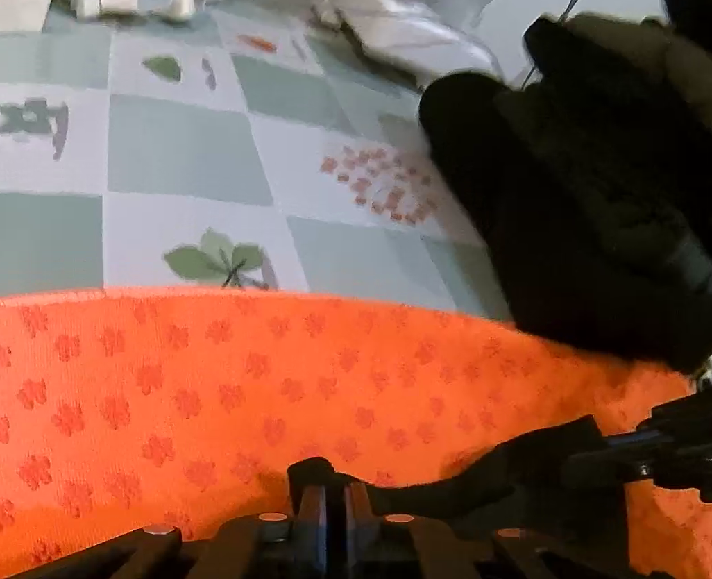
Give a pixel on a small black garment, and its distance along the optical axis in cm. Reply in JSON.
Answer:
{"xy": [446, 489], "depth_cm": 20.9}

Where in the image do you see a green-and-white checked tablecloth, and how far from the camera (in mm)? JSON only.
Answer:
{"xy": [175, 149], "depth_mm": 285}

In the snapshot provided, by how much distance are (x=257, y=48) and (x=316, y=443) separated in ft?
1.237

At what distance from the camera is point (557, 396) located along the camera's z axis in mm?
298

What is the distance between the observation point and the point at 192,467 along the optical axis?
0.168 m

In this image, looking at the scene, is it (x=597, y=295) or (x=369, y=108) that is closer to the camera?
(x=597, y=295)

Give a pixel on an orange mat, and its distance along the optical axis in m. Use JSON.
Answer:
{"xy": [64, 413], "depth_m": 0.157}

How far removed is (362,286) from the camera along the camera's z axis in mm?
283

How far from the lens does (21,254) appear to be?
19.0 cm

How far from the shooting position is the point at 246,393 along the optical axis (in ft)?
0.654

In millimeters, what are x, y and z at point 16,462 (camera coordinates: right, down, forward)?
(-111, 52, 137)

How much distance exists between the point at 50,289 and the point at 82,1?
29.3 centimetres

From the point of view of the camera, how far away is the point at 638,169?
28.6 centimetres

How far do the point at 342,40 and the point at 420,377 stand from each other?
45.5 centimetres

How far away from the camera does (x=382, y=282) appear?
29.3cm

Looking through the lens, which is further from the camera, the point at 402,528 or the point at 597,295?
the point at 597,295

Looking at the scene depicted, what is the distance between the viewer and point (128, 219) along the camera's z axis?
0.233 m

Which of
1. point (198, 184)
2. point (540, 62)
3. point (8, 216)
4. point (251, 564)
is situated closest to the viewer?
point (251, 564)

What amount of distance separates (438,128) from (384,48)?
0.482 ft

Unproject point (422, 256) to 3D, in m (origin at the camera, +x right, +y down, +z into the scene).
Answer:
(0.043, -0.022, 0.334)
